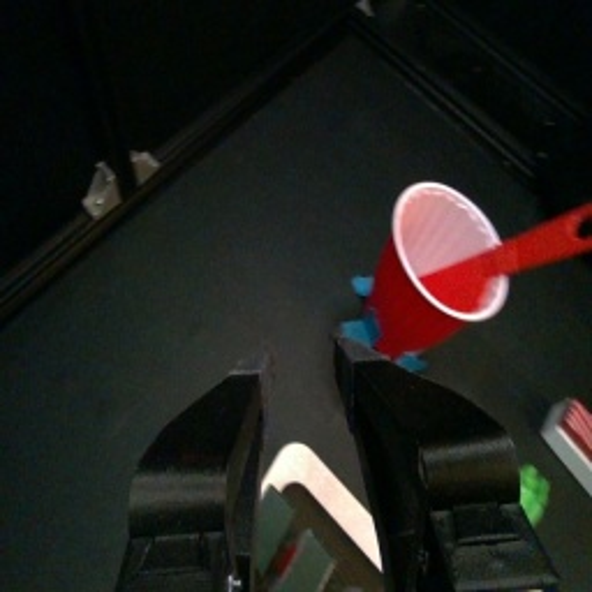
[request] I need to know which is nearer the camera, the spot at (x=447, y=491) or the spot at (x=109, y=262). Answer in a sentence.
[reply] Looking at the spot at (x=447, y=491) and the spot at (x=109, y=262), what sits nearer the lens is the spot at (x=447, y=491).
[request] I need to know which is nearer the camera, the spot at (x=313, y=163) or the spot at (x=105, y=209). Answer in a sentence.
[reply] Looking at the spot at (x=313, y=163) and the spot at (x=105, y=209), what sits nearer the lens is the spot at (x=105, y=209).
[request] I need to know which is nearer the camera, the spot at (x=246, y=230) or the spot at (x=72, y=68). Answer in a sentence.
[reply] Looking at the spot at (x=246, y=230) and the spot at (x=72, y=68), what sits nearer the lens is the spot at (x=72, y=68).
